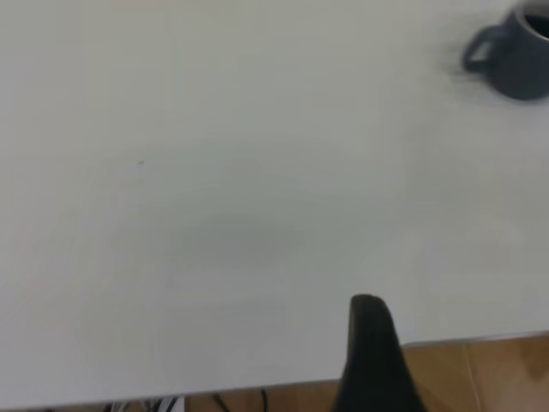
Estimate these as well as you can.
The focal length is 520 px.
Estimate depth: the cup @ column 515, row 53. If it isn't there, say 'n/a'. 0.542m.
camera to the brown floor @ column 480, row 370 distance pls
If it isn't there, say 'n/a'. 1.330m.
